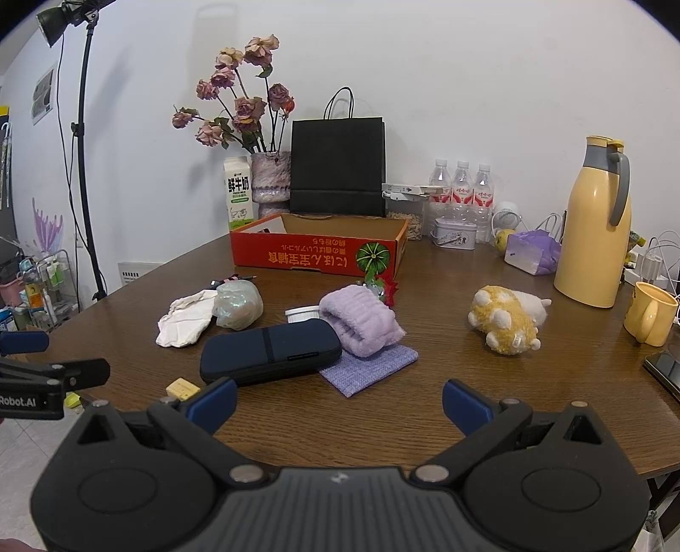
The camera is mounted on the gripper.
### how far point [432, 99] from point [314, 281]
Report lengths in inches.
My estimate is 25.4 inches.

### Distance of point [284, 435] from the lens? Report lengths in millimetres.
Estimated at 236 millimetres.

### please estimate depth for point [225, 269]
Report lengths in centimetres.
60.3 centimetres from the camera.

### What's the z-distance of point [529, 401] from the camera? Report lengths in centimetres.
It's 26.0 centimetres away.

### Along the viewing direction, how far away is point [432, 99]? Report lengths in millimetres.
Its depth is about 725 millimetres.

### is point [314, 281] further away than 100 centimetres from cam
No.

